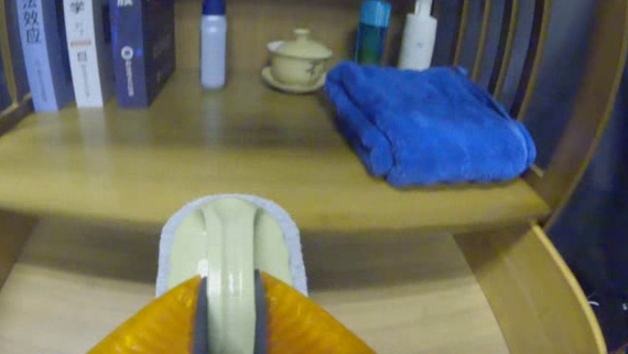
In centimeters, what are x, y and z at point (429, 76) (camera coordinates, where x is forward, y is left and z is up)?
(38.2, -13.5, 12.4)

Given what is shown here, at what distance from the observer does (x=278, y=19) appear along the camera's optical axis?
1.514 feet

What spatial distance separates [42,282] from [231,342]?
274mm

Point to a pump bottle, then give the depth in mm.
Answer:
[418,24], 418 mm

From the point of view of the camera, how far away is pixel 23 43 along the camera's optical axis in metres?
0.261

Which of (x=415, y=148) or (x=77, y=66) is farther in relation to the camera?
(x=77, y=66)

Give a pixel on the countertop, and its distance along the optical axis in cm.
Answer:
(181, 167), 26.8 cm

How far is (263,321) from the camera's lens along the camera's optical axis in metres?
0.109

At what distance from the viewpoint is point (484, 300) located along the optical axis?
1.116 feet

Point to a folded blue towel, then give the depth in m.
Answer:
(430, 125), 0.277 m

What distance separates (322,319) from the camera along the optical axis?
114 mm

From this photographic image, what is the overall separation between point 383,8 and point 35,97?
1.410ft

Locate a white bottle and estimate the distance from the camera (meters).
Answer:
[214, 38], 0.379 meters

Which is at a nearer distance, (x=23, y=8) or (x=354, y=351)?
(x=354, y=351)

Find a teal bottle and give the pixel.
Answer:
(372,30)

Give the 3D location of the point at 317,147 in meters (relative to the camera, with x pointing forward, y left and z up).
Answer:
(0.324, -0.004, 0.030)

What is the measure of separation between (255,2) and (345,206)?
1.194 ft

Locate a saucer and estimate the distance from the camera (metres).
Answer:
[294,87], 0.418 metres

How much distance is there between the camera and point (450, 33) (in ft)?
1.455

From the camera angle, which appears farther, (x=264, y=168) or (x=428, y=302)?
(x=428, y=302)

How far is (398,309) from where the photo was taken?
0.326 meters

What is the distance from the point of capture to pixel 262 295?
0.421 ft

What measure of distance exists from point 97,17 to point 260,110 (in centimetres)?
21.3
